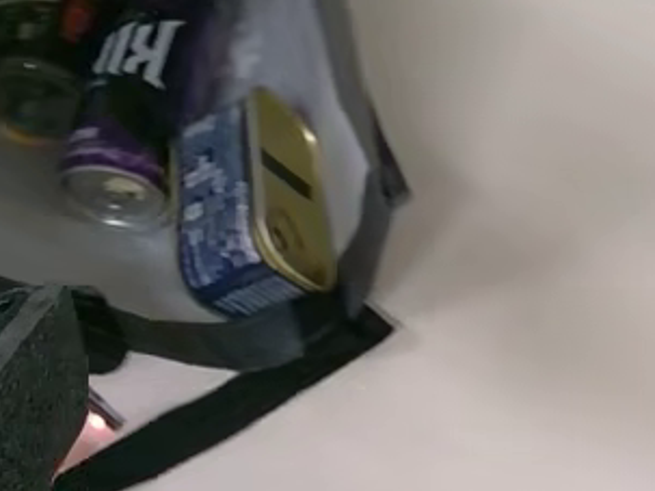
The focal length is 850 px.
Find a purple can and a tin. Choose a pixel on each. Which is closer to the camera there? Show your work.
Purple can: pixel (163, 50), depth ≈ 42.0 cm
Tin: pixel (254, 219), depth ≈ 35.5 cm
Compare the depths: 35.5 < 42.0
Answer: tin
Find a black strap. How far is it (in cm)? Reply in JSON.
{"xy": [206, 422], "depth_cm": 37.3}
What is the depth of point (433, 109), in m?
0.45
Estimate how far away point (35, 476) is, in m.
0.10
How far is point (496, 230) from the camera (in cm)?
41.0
